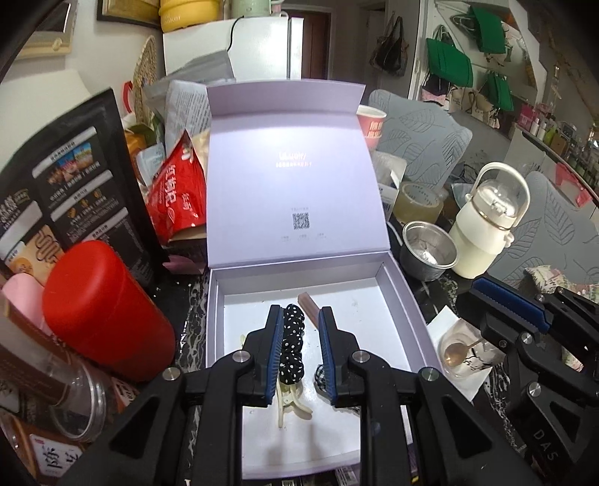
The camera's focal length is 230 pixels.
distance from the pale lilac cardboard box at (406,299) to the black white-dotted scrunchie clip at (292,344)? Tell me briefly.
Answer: Straight line: 14 cm.
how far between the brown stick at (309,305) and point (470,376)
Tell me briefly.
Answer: Best guess: 25 cm.
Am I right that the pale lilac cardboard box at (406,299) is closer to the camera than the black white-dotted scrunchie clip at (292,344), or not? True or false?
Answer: false
